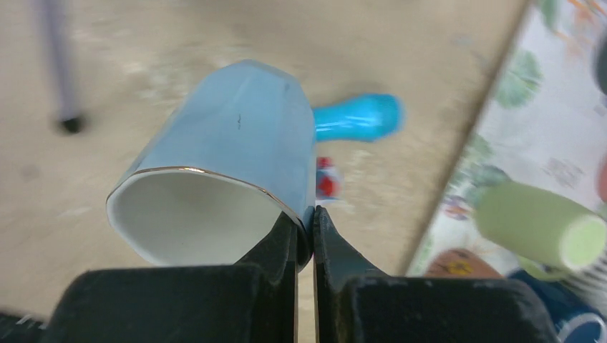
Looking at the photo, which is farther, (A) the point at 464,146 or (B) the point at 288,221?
(A) the point at 464,146

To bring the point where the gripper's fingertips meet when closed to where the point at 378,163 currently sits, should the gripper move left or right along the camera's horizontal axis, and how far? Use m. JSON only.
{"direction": "right", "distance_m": 0.080}

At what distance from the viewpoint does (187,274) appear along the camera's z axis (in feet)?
0.110

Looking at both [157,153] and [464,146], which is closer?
[157,153]

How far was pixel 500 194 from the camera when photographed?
0.368 meters

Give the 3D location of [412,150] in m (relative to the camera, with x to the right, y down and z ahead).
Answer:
(0.120, -0.029, 0.359)

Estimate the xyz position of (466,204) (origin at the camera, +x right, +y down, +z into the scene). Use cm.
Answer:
(19.4, 3.6, 38.2)

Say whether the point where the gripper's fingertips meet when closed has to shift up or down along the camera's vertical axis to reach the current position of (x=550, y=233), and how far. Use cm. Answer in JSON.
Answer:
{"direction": "down", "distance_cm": 3.0}

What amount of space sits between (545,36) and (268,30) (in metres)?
0.324

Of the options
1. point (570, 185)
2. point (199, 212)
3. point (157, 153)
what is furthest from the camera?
point (570, 185)

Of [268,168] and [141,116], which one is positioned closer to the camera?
[268,168]

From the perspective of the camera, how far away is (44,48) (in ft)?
0.883

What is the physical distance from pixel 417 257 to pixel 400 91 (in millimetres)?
202

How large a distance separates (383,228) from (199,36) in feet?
0.934

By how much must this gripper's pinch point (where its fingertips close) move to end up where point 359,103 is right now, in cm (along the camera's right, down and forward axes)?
(5.0, -9.5, 15.0)

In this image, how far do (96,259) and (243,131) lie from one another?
11.13 inches

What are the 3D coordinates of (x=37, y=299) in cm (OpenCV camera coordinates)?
(-27.1, 12.3, 30.7)

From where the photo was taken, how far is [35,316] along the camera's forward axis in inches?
12.17

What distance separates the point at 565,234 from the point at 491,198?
0.090 meters

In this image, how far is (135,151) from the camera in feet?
0.983

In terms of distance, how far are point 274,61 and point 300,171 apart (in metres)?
0.212

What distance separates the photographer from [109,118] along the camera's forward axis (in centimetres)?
29.0

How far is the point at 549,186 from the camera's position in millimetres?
402

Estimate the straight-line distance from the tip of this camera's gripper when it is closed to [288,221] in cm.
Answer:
3.4

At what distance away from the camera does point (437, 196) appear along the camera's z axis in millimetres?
377

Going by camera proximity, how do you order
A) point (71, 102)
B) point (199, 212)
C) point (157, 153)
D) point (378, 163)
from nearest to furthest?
point (157, 153) → point (199, 212) → point (71, 102) → point (378, 163)

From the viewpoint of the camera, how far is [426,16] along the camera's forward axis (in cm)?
33.3
